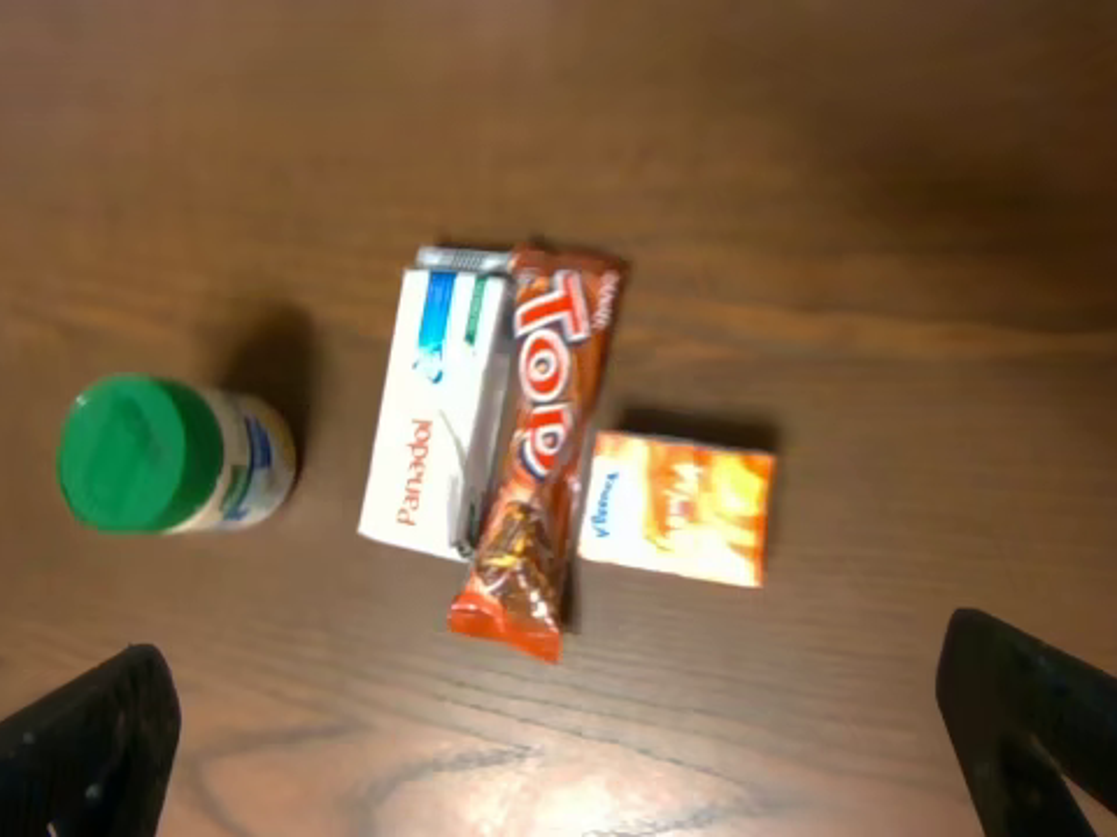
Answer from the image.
1. which direction does the small orange packet need to be dragged to reach the white box at (429, 412), right or left?
left
2. in this photo, which way does the red-brown choc bar have to slide to end up at the green-lidded jar: right or left?
left
3. Hey, can you tell me if the small orange packet is narrower than 100 millimeters?
yes
